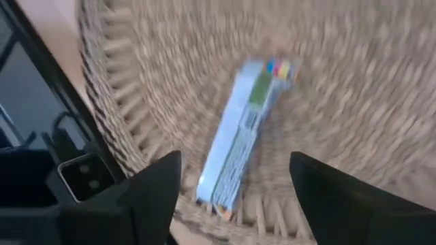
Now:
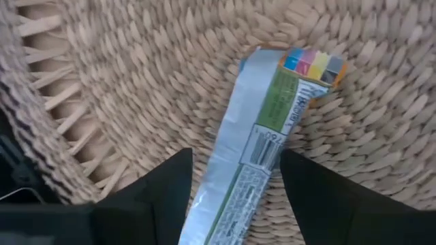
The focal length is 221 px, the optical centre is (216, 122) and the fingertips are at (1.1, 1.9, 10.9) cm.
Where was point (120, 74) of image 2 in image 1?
[166, 75]
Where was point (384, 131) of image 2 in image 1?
[328, 112]
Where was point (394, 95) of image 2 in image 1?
[333, 90]
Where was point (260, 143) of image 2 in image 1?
[250, 114]
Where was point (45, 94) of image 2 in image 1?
[115, 88]
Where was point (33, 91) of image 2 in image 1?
[107, 86]
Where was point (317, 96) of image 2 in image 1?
[284, 89]
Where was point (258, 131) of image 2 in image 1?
[249, 107]
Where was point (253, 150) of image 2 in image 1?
[246, 119]
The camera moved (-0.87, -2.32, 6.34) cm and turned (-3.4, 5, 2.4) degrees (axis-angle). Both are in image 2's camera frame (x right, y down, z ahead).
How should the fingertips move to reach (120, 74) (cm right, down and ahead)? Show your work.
Same point in image 1: (166, 75)
Lens distortion: small
With the camera's turn undone = (166, 75) rotated by (3.4, -5, -2.4) degrees = (142, 62)
Parallax in x = 142 − 120 = 22 px
Pixels from centre = 142 − 216 = -74 px
Depth = (focal length × move right − pixels from centre × move ahead) ÷ parallax = (221 × (-0.87) − (-74) × 6.34) ÷ 22 = (-192.27 − (-469.16)) ÷ 22 = 276.89 ÷ 22 = 12.6 cm
Right of the camera = (x − centre x) × depth ÷ focal length = (120 − 216) × 12.6 ÷ 221 = -5.5 cm
Down from the camera = (y − centre y) × depth ÷ focal length = (74 − 122) × 12.6 ÷ 221 = -2.7 cm
Offset = (right, down, depth) − fingertips = (-5.5, -2.7, 12.6) − (1.1, 1.9, 10.9) = (-6.6, -4.6, 1.7) cm
Between the fingers? no
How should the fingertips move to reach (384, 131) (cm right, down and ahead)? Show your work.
Same point in image 1: (328, 112)
Lens distortion: small
With the camera's turn undone = (328, 112) rotated by (3.4, -5, -2.4) degrees = (304, 95)
Parallax in x = 304 − 384 = -80 px
Pixels from centre = 304 − 216 = 88 px
Depth = (focal length × move right − pixels from centre × move ahead) ÷ parallax = (221 × (-0.87) − 88 × 6.34) ÷ (-80) = (-192.27 − 557.92) ÷ (-80) = -750.19 ÷ (-80) = 9.4 cm
Right of the camera = (x − centre x) × depth ÷ focal length = (384 − 216) × 9.4 ÷ 221 = 7.1 cm
Down from the camera = (y − centre y) × depth ÷ focal length = (131 − 122) × 9.4 ÷ 221 = 0.4 cm
Offset = (right, down, depth) − fingertips = (7.1, 0.4, 9.4) − (1.1, 1.9, 10.9) = (6.0, -1.5, -1.5) cm
Between the fingers? no
